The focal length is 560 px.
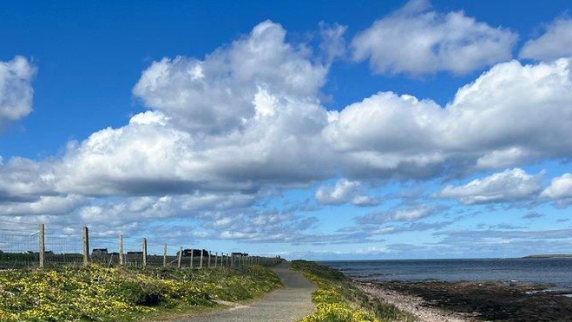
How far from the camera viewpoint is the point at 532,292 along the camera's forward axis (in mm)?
59618

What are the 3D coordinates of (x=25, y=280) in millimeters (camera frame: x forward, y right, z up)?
(19725, -8786, -4069)

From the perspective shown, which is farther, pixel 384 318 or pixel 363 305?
pixel 363 305

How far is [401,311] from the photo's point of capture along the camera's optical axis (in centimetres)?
3524

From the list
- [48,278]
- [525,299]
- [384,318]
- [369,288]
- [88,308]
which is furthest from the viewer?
[369,288]

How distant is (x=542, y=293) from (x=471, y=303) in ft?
42.8

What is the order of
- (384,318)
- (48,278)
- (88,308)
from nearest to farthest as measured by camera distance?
(88,308)
(48,278)
(384,318)

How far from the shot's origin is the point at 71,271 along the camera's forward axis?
23553 mm

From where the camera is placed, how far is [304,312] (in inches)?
946

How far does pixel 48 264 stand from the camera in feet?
85.6

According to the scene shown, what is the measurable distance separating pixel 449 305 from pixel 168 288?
104 ft

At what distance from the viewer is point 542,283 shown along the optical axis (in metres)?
76.8

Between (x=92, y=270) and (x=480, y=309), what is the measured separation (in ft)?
104

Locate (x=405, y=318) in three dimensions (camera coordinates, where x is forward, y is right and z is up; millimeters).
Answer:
(30636, 6594, -8648)

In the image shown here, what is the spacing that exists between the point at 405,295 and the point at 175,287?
4005 cm

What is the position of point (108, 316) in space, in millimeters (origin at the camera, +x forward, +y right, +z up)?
(17131, -5259, -4624)

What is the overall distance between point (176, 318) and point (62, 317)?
472 centimetres

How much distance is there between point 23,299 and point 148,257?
47.4 metres

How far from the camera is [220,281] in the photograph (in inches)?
1308

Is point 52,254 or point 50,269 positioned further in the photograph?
point 52,254

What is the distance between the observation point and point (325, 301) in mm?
27699

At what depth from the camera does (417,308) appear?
43.0 meters

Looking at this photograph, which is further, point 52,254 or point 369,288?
point 369,288
